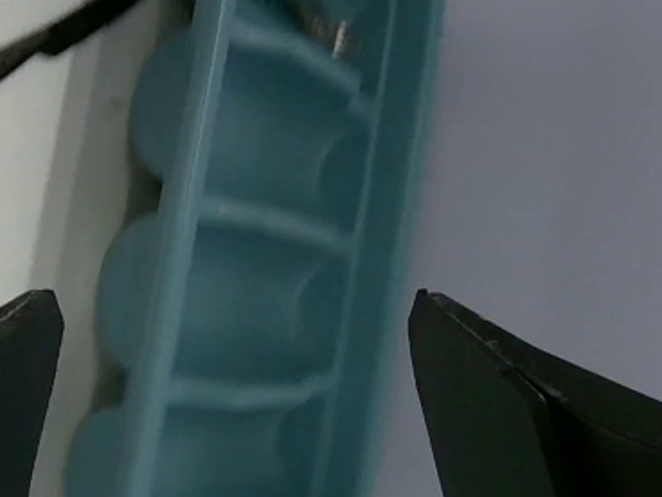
Distance of pixel x=621, y=153 relative to pixel x=0, y=321? Answer in cm.
54.4cm
How far into the scene is pixel x=518, y=87, counting from the camera? Answer in cm.
62.0cm
How much farther off is pixel x=603, y=281 than pixel x=0, y=321? Answer in cm.
45.7cm
